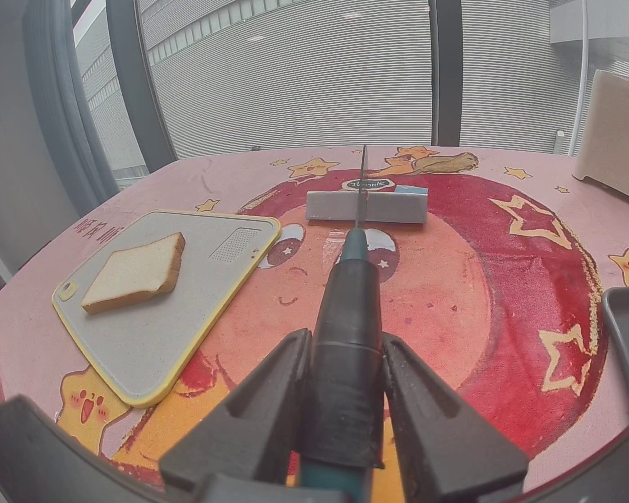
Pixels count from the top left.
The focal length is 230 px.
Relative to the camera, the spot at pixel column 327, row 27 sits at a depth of 57.2 cm.
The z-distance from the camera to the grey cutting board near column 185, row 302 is 17.4 cm.
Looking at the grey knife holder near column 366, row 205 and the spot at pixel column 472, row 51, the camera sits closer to the grey knife holder near column 366, row 205.
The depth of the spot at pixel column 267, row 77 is 77.0 cm.
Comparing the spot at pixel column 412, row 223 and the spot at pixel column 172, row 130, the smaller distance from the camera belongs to the spot at pixel column 412, row 223.
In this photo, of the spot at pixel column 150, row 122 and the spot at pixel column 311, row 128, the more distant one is the spot at pixel column 150, row 122.
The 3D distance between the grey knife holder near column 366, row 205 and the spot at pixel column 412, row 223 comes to 4.6 cm.
